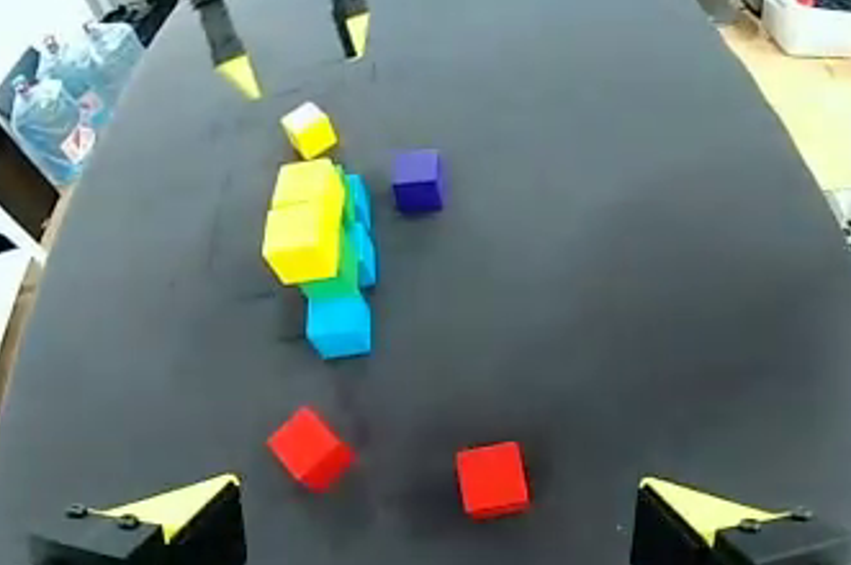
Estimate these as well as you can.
What's the actual width across the small red cube @ [489, 471] (centimetres)? Round it. Just the number.
3

At what distance from the camera does the yellow cube @ [299, 232] appear (centimetres)? Round it. Just the number.
27

i need the depth for the small red cube @ [489, 471]
In centimetres, please. Round it. Just the number.
25

